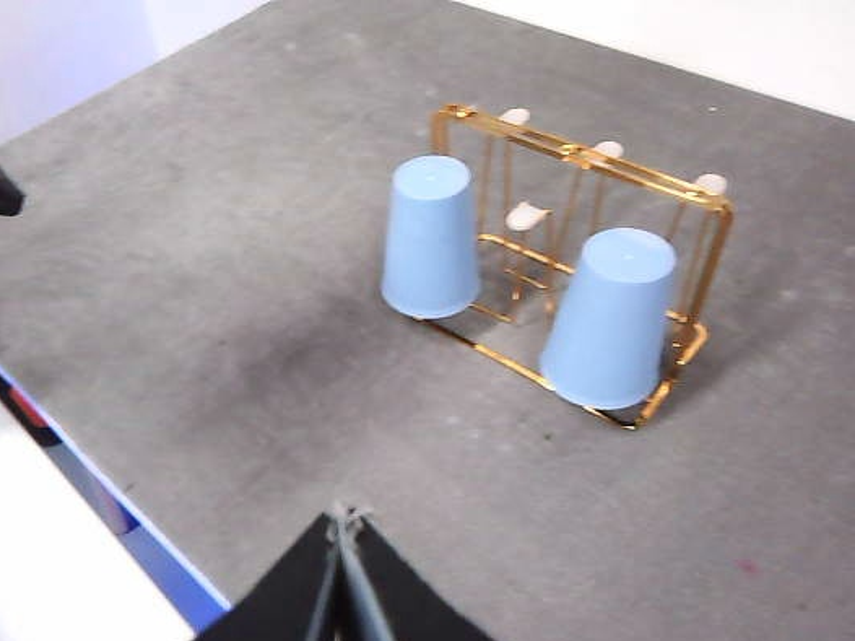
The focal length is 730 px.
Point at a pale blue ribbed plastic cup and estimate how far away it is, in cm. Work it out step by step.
Pixel: (600, 358)
Opposite edges: (594, 408), (620, 227)
Apparent span = √((620 - 594)² + (408 - 227)²) = 183 px
Actual span ≈ 12.6 cm
Depth = focal length · actual span / apparent span = 730 · 12.6 / 183 = 50.3 cm
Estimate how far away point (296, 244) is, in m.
0.729
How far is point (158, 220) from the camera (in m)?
0.776
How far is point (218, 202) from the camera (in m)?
0.783
